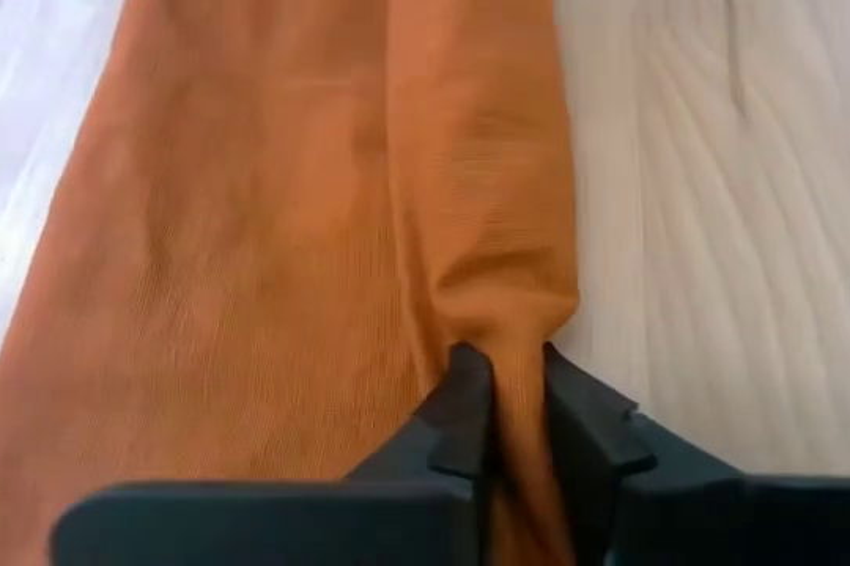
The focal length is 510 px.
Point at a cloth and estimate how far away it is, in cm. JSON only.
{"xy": [310, 225], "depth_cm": 12.5}
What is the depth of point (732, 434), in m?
0.092
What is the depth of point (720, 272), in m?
0.101
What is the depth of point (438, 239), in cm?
11.2
